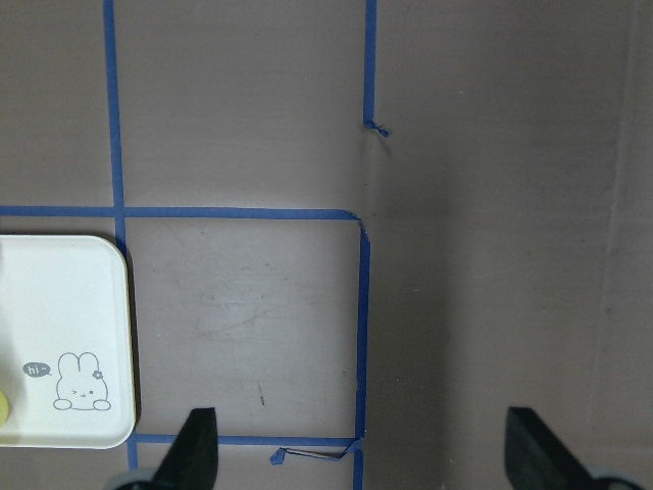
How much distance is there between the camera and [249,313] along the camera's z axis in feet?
1.56

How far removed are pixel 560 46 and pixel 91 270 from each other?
0.49 meters

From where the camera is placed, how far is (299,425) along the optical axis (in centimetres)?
49.5

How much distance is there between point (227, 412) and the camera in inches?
19.43

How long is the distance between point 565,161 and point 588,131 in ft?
0.11

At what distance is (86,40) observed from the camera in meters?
0.44

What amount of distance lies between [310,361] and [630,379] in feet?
1.08

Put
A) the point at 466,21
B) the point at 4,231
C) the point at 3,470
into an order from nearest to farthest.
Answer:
the point at 466,21 → the point at 4,231 → the point at 3,470

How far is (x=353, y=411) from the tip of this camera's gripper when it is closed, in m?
0.35

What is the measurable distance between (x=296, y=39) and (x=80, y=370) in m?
0.39

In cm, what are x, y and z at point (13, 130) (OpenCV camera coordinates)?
(-30.0, -11.1, 44.9)

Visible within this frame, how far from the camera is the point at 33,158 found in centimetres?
45.3

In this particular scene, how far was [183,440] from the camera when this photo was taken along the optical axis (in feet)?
0.41

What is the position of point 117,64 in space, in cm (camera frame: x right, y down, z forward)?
(-19.6, -17.0, 44.0)

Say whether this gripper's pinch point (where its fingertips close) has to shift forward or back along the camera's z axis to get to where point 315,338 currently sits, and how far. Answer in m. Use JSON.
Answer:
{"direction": "forward", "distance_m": 0.320}

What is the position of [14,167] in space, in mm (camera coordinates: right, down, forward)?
(-303, -76, 455)

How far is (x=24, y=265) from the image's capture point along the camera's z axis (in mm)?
468

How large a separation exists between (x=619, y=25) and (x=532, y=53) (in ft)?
0.27

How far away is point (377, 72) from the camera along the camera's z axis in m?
0.44

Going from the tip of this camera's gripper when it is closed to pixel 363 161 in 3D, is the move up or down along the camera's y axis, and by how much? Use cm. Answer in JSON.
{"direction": "up", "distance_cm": 13.9}

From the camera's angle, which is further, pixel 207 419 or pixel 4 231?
pixel 4 231

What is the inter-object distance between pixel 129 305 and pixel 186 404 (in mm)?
119

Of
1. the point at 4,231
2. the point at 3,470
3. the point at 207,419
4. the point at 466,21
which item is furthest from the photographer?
the point at 3,470

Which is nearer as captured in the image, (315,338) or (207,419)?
(207,419)

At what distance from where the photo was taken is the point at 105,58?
0.44 meters

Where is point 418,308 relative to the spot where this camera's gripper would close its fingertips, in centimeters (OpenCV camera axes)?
(7.8, 0.4, 31.4)
